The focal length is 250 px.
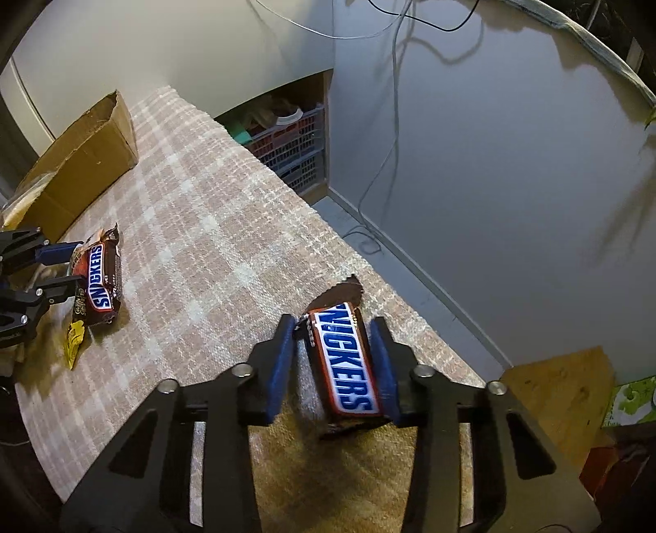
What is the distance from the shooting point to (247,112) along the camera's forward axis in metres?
0.64

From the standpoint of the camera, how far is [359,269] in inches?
5.61

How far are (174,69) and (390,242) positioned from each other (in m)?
0.81

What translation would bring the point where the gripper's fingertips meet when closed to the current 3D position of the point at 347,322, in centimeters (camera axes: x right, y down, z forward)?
(0.7, -0.9, -2.0)

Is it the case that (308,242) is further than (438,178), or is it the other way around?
(438,178)

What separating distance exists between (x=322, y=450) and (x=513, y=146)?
19.31 inches

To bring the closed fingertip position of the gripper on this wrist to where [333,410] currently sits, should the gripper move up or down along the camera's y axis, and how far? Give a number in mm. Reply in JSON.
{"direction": "down", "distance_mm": 20}

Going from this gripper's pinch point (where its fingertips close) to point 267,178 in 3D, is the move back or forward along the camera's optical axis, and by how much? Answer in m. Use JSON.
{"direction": "forward", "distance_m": 0.047}

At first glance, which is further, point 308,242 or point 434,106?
point 434,106

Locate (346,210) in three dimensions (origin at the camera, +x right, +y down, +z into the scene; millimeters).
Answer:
(69, -193, 980)

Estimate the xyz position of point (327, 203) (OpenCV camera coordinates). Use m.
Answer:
(-0.005, -0.225, 1.017)

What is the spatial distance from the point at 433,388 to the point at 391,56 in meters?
0.57

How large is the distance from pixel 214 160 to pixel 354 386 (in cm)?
19.6

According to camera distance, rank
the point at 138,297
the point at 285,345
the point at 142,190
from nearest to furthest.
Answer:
1. the point at 285,345
2. the point at 138,297
3. the point at 142,190

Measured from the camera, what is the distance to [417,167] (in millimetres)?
556

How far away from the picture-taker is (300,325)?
12.1cm

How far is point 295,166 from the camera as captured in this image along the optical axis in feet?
2.58

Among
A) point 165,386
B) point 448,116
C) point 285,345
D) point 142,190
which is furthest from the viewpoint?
point 448,116

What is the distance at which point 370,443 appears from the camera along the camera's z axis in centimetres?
10.1

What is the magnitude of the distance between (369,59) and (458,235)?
1.569 feet

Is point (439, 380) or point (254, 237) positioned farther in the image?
point (254, 237)

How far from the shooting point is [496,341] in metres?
0.68

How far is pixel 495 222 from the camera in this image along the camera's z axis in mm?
458

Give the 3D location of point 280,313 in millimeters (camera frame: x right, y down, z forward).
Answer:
(-26, 29, 132)

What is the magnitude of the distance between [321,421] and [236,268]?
0.10 metres

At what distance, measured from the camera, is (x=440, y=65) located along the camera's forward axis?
1.067 feet

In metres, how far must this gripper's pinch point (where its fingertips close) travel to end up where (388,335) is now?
0.04
